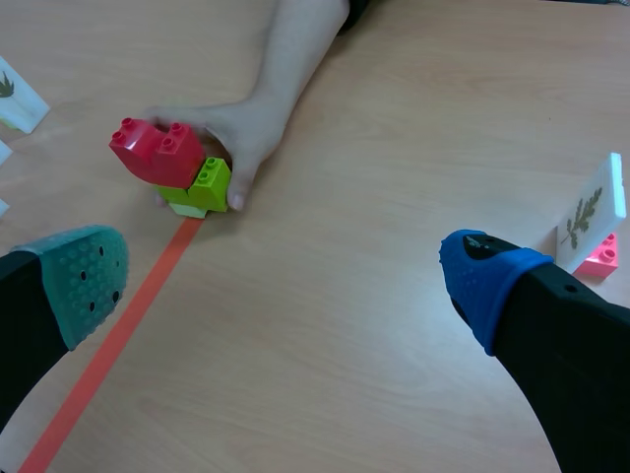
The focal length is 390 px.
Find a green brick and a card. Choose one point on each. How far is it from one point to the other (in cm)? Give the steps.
Green brick: at (209, 191), depth: about 33.7 cm
Card: at (598, 209), depth: about 25.2 cm
Gap in the image plane: about 28.3 cm
Depth gap = 33.7 - 25.2 = 8.5 cm
Straight-line distance = sqrt(gap in the image plane^2 + depth gap^2) = sqrt(28.3^2 + 8.5^2) = 29.5 cm
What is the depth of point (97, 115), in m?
0.503
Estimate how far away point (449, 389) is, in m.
0.280
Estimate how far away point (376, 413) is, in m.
0.278
